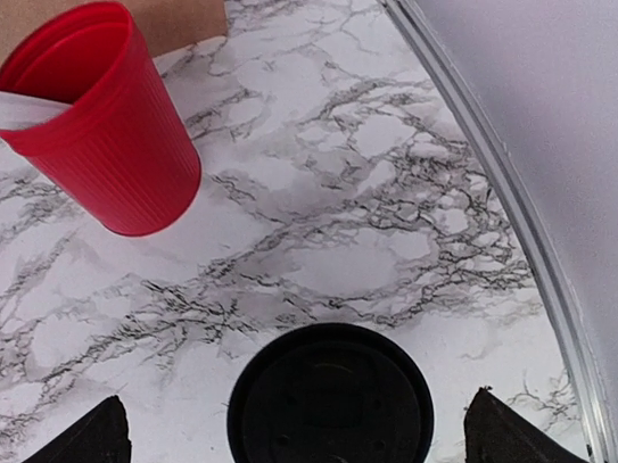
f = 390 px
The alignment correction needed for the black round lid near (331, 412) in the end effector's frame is 14 mm to the right and 41 mm down.
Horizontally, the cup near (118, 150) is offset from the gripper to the left.
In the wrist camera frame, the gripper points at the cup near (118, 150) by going up.
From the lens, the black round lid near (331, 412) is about 143 mm away.
